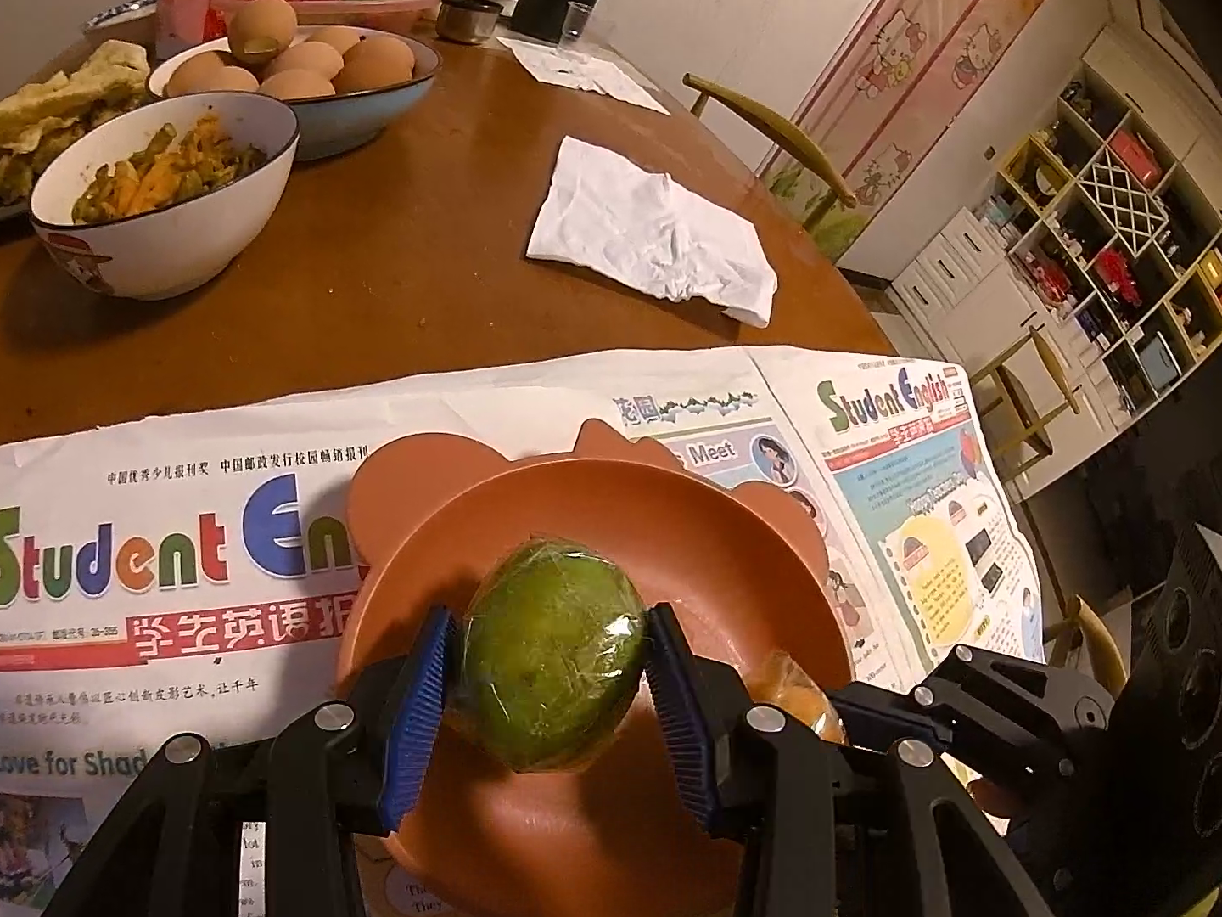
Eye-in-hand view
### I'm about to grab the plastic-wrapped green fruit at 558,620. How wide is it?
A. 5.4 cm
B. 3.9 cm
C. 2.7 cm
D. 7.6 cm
B

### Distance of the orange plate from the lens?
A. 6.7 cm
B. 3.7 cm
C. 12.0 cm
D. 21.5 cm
C

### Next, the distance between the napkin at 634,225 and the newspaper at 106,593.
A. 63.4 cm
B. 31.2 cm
B

